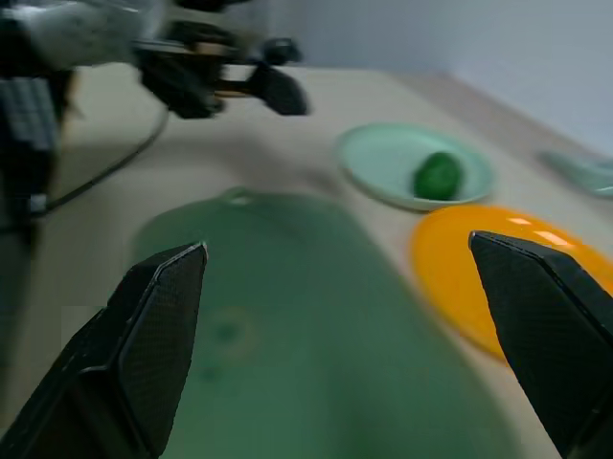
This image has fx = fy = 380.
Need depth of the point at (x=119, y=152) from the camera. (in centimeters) 42.1 centimeters
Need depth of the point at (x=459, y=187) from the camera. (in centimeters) 41.8 centimeters
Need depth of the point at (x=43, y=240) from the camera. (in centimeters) 30.9 centimeters
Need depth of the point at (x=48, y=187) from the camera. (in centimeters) 36.2 centimeters
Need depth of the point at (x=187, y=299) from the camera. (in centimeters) 8.3 centimeters
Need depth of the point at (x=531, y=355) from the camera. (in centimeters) 7.5 centimeters
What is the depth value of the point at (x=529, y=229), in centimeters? 38.0 centimeters
